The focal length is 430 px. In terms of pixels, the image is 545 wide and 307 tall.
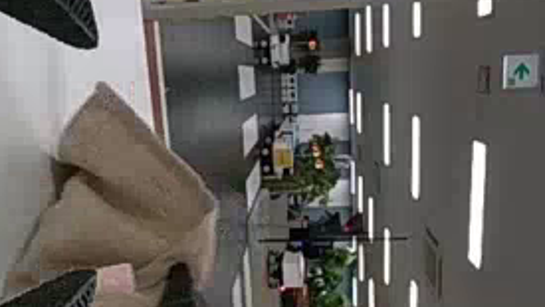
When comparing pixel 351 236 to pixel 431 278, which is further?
pixel 351 236

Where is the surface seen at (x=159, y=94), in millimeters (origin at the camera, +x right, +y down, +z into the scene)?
(-811, -427, 3082)

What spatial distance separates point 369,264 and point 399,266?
521 millimetres

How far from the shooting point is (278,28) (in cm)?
833.3

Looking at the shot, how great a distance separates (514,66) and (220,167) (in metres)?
3.188

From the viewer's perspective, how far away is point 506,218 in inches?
144.68

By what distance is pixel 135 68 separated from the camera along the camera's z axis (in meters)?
0.633

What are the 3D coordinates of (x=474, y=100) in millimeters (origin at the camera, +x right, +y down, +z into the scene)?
(2007, -531, 4263)

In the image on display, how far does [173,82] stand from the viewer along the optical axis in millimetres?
3510

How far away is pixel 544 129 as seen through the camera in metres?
3.049

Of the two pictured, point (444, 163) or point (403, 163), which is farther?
point (403, 163)

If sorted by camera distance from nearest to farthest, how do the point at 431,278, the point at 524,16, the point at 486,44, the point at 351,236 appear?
1. the point at 524,16
2. the point at 486,44
3. the point at 431,278
4. the point at 351,236

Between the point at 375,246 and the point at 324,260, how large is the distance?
0.955 metres

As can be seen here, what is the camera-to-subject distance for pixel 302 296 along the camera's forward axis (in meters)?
7.701

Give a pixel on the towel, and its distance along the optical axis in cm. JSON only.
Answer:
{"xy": [121, 210], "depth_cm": 39.5}

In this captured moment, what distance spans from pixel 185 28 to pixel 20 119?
371.0 centimetres

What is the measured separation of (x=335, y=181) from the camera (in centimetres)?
747.0

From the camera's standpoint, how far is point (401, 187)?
7.103m
